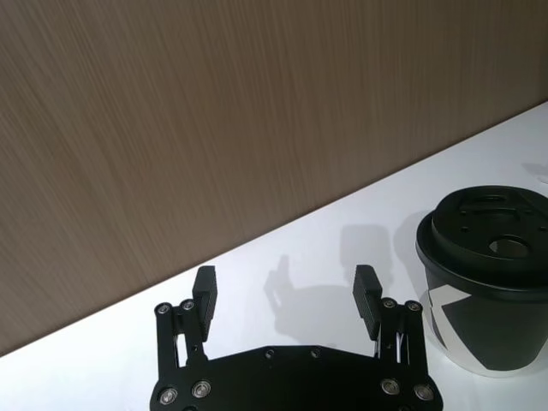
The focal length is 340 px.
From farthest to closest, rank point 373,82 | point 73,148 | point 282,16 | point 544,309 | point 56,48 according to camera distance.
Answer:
point 373,82, point 282,16, point 73,148, point 56,48, point 544,309

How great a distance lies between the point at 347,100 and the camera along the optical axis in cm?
41.4

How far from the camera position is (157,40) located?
0.297 meters

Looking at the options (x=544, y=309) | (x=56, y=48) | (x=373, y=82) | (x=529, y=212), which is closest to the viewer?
(x=544, y=309)

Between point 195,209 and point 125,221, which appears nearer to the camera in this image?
point 125,221

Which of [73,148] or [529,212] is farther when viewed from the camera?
[73,148]

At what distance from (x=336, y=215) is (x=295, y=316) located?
163 millimetres

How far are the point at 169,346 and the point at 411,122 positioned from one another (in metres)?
0.450

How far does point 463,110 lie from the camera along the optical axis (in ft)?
1.695

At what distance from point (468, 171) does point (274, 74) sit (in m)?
0.294

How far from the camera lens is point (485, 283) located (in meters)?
0.186

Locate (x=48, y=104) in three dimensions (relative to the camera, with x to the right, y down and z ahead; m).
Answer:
(-0.187, -0.086, 0.278)

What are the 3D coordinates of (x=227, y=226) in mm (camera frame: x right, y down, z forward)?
(-55, 23, 404)

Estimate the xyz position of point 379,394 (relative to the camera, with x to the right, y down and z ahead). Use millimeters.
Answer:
(34, 60, 107)

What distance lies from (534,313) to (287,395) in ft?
0.547

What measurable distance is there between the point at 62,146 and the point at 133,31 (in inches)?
4.63

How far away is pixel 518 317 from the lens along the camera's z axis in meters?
0.193

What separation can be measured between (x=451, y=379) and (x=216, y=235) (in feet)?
0.887

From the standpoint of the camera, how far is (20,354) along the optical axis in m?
0.333

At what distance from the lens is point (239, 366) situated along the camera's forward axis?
119mm

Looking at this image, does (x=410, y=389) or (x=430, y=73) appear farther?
(x=430, y=73)

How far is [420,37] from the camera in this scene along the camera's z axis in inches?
16.72

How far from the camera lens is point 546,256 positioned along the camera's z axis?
0.182 metres
